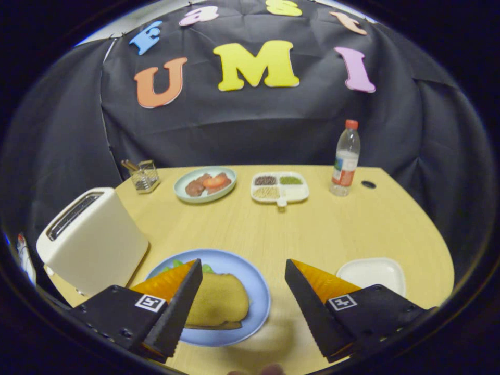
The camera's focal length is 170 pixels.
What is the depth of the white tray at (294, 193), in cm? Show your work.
Real span ≈ 16.3 cm
Edges: (250, 189), (308, 189)
Apparent span = 308 − 250 = 58 px
Distance = focal length × real span / apparent span = 170 × 16.3 / 58 = 47.8 cm
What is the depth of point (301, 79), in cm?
52.6
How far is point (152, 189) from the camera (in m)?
0.531
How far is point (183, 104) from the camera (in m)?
0.629
